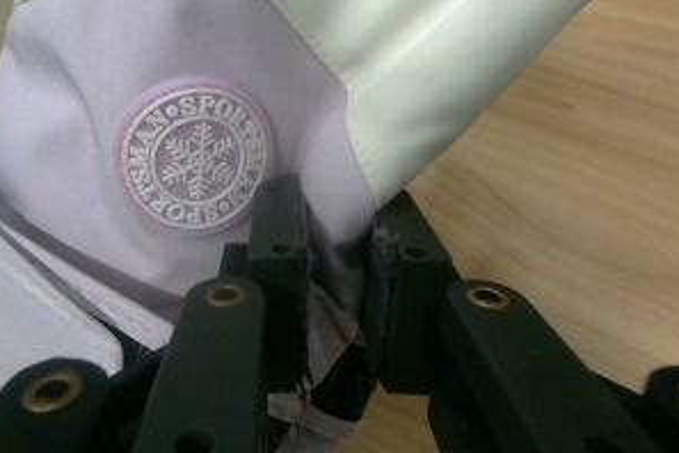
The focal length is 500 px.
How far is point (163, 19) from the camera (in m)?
0.080
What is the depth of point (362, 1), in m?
0.083
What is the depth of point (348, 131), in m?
0.089
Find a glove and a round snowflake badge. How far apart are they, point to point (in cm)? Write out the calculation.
Glove: pixel (234, 53), depth ≈ 8.4 cm
Round snowflake badge: pixel (195, 133), depth ≈ 8.7 cm
Gap in the image plane ≈ 1.5 cm
Depth gap = 8.7 − 8.4 = 0.3 cm
Distance = √(gap in the image plane² + depth gap²) = √(1.5² + 0.3²) = 1.5 cm
